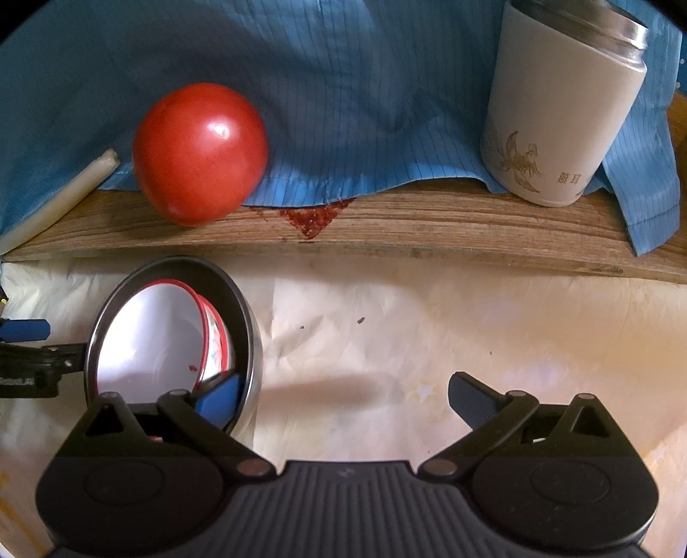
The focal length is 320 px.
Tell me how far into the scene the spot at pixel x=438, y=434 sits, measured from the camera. about 6.4 inches
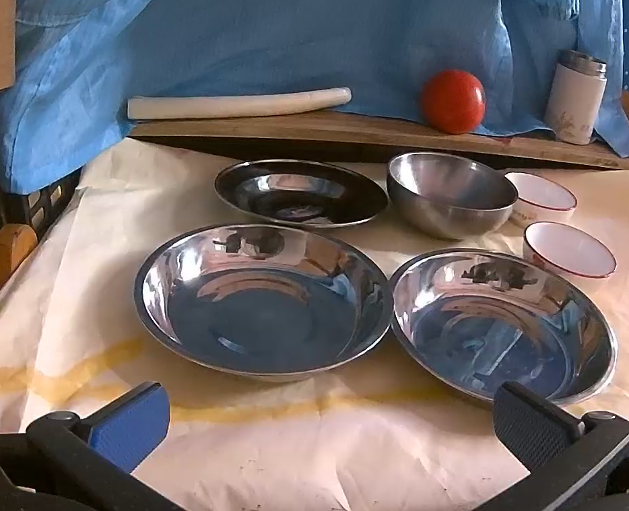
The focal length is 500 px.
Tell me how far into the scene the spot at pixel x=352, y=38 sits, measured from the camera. about 20.1 inches
